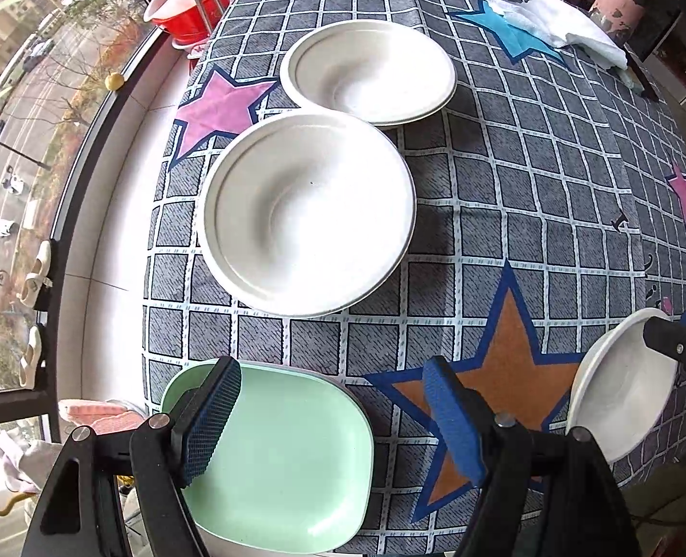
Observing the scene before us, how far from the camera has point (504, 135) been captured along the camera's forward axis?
0.798ft

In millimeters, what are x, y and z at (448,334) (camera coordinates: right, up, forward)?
(84, -45, 224)

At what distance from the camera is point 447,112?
250mm

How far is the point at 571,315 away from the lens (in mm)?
212

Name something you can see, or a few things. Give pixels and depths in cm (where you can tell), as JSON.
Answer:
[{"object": "green rectangular plate", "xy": [286, 456], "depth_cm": 21.8}, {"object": "white cloth", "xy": [560, 27]}, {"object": "tablecloth", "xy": [531, 186], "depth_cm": 23.4}, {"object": "red basin", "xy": [189, 3]}]

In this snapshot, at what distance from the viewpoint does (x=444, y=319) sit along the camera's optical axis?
0.741ft

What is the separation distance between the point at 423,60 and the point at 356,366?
301mm

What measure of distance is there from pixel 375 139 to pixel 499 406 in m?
0.24

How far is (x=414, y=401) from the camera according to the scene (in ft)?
0.72

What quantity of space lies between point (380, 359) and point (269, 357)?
0.09 metres

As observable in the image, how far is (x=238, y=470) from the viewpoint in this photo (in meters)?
0.22

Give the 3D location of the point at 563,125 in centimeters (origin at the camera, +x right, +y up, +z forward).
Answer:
(26.0, 18.0, 24.0)

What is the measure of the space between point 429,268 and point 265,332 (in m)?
0.14

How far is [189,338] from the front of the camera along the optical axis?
24.3 cm

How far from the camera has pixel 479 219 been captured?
233mm
